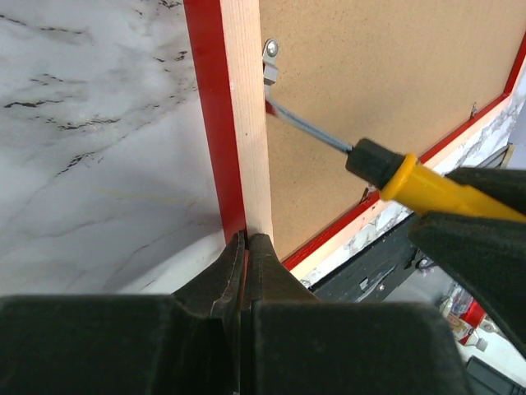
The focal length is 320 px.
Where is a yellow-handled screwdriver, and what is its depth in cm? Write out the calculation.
Position in the image: (403, 181)
Endpoints: (380, 197), (398, 154)
Apparent size = √((398 − 380)² + (197 − 154)²) = 47 px
Real size ≈ 1.6 cm
Depth = focal length × real size ÷ apparent size = 320 × 1.6 ÷ 47 = 10.9 cm
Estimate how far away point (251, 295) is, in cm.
7.9
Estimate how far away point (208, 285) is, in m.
0.086
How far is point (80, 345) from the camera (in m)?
0.031
